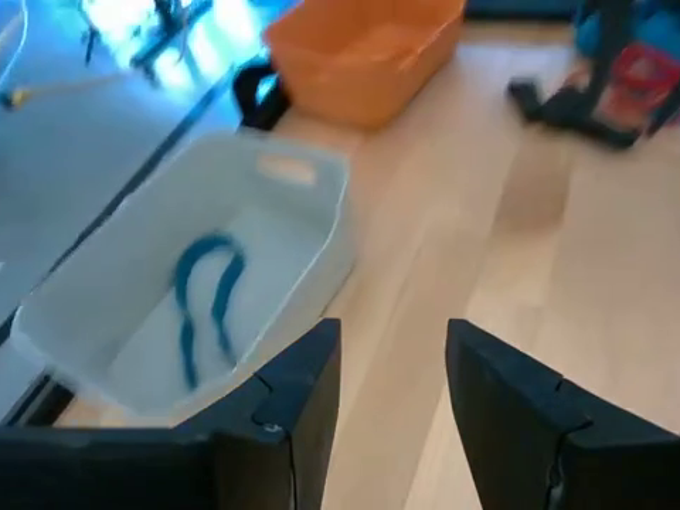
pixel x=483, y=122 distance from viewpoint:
0.413 meters
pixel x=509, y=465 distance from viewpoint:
0.072 meters
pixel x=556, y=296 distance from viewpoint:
0.294 meters
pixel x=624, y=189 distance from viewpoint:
0.336 meters
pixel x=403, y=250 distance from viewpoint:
0.343 meters
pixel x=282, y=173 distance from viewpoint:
0.350 meters
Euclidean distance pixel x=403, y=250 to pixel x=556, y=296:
0.110 meters
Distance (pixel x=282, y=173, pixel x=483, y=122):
0.195 meters
